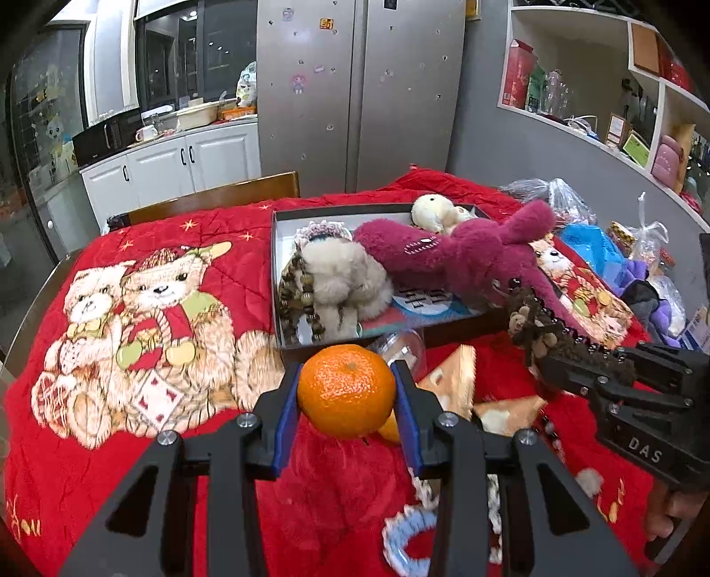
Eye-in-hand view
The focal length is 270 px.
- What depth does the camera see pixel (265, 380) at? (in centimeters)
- 20.5 centimetres.
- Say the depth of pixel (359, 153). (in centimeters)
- Roughly 109.3 centimetres.
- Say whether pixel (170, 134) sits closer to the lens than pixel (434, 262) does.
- No
